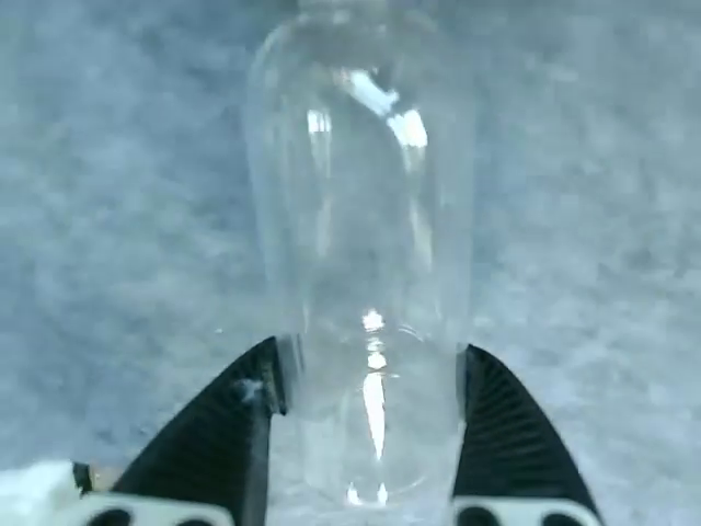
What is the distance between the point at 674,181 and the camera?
0.361 ft

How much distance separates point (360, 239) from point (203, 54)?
5.3 cm

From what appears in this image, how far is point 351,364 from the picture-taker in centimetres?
13.4

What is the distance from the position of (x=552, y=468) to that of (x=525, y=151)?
0.214ft

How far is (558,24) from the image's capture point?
0.10m

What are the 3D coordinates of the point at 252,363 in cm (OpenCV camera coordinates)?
(-2.5, 2.3, 11.2)

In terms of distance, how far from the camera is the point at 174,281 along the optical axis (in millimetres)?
135

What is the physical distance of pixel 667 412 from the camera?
0.459ft

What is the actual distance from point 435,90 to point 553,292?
5.9cm

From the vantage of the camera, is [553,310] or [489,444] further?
[553,310]

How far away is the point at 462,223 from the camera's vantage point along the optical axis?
0.385 ft

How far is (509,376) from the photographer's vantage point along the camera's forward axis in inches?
4.30

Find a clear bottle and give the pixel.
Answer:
(367, 230)

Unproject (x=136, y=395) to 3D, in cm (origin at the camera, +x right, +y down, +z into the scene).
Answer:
(-7.1, 4.1, 15.5)

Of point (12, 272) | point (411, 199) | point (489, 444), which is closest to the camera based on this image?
point (489, 444)

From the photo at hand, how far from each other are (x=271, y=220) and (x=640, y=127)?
8.5cm

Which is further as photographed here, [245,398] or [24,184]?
[24,184]

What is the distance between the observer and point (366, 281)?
0.400 ft
